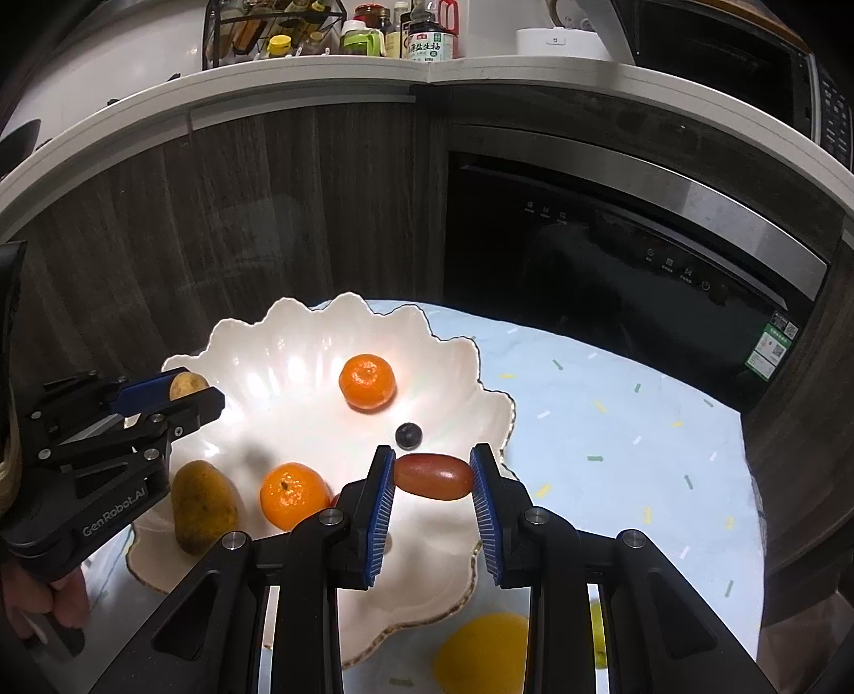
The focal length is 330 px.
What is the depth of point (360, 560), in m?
0.063
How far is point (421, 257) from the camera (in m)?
0.628
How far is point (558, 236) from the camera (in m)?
0.416
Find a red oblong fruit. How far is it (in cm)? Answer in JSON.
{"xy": [434, 476], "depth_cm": 10.7}
